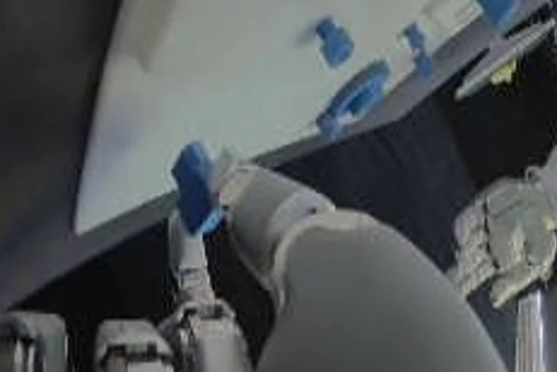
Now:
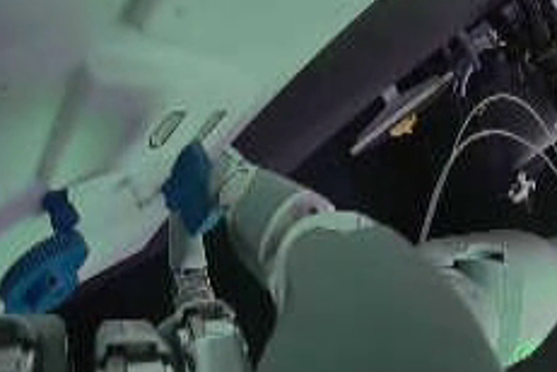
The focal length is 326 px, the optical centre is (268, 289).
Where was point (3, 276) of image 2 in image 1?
[353, 77]
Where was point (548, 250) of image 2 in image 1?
out of view
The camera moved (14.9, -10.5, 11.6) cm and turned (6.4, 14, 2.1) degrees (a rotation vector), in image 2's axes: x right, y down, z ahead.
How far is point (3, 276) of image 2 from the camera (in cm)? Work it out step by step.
Same point in image 1: (353, 77)
Lens distortion: too large to triangulate
Depth by eye ≈ 14.4 cm
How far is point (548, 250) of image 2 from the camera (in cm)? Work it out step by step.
Same point in image 1: out of view, so can't triangulate
Depth by eye ≈ 24.8 cm
